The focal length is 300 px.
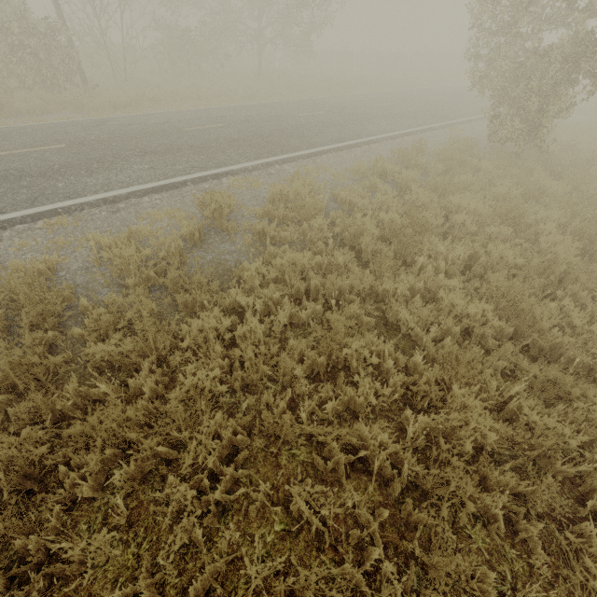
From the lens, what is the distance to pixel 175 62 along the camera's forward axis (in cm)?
2030

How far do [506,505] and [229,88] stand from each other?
2100cm

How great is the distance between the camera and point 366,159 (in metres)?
9.61

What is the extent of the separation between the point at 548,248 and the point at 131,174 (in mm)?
8892

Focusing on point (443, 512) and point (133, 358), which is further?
point (133, 358)

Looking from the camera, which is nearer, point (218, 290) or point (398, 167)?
point (218, 290)

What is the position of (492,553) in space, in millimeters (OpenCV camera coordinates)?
(1658, 2175, 2545)

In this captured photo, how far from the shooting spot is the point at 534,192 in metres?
7.41

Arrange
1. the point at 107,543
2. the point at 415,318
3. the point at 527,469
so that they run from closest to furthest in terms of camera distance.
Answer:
the point at 107,543 → the point at 527,469 → the point at 415,318

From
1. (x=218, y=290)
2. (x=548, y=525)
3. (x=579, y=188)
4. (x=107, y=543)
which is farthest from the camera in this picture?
(x=579, y=188)

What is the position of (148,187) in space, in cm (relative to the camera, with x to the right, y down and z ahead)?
(-346, -258, 690)

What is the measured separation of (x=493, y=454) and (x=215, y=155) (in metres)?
9.03

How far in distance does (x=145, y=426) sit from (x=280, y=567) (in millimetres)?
1711

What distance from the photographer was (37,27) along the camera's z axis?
12211 mm

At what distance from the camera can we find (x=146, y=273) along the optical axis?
14.7 feet

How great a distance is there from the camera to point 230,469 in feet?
8.86

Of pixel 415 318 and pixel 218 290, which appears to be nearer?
pixel 415 318

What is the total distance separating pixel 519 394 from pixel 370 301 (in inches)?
86.4

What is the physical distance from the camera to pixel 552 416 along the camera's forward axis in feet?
10.2

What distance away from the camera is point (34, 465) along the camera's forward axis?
2805 millimetres

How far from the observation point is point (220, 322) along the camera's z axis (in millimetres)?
3904

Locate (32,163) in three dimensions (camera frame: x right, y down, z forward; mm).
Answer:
(-6486, -3283, 7270)

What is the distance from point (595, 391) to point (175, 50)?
83.9ft
